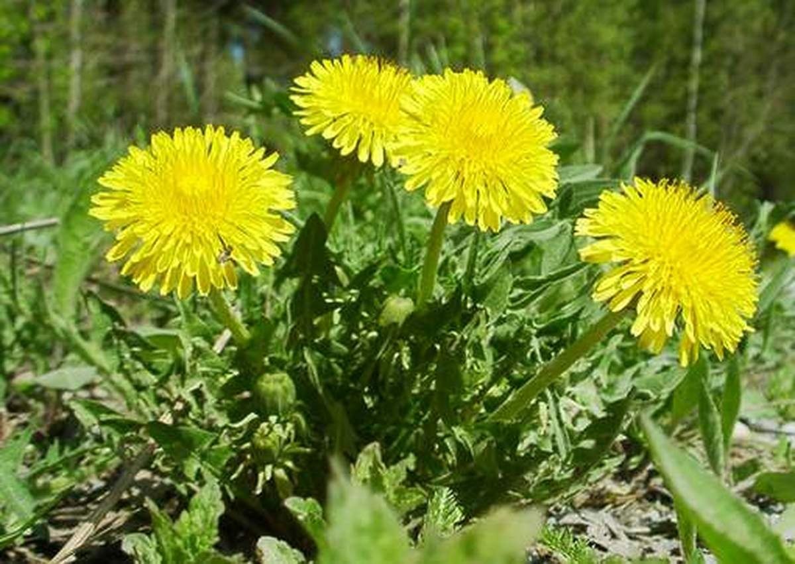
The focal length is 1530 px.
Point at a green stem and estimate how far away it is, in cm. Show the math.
Location: (557, 368)
Edges: (490, 420), (627, 309)
Span in pixels = √((627 − 490)² + (420 − 309)²) = 176 px
Physical span ≈ 3.7 cm
Distance from the camera = focal length × physical span ÷ span in pixels = 1530 × 3.7 ÷ 176 = 32.2 cm
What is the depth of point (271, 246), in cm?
31.4
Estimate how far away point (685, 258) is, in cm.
30.5
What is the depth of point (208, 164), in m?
0.317
